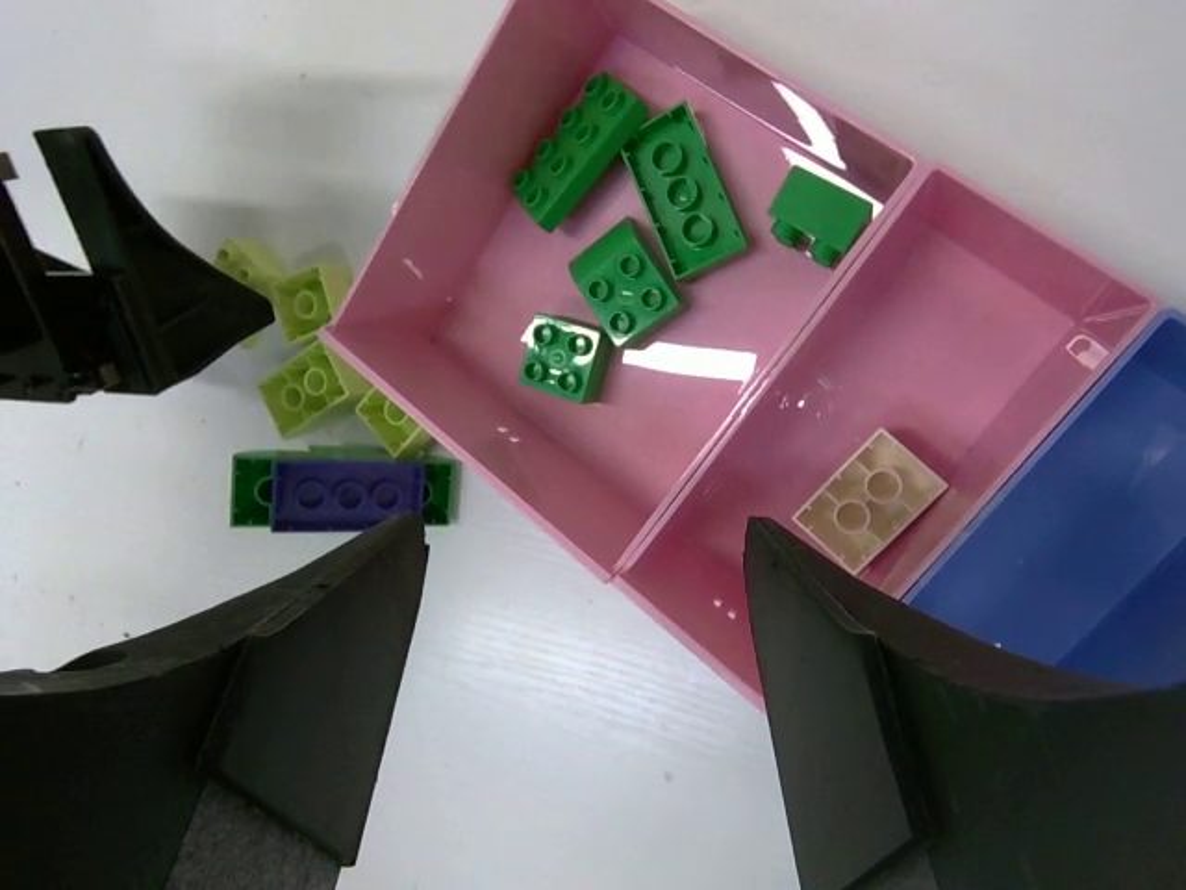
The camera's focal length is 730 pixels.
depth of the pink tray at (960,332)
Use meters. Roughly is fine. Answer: 0.27 m.
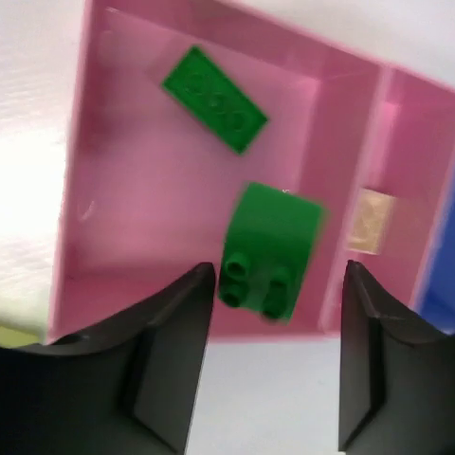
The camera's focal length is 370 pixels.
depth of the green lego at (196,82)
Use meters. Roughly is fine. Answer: 0.22 m.
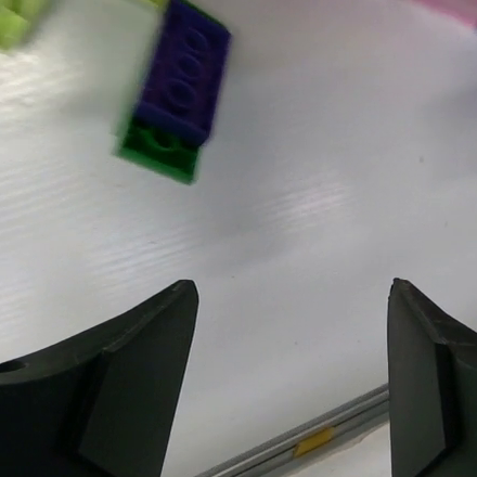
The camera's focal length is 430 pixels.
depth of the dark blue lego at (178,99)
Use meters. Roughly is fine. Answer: 0.18 m.
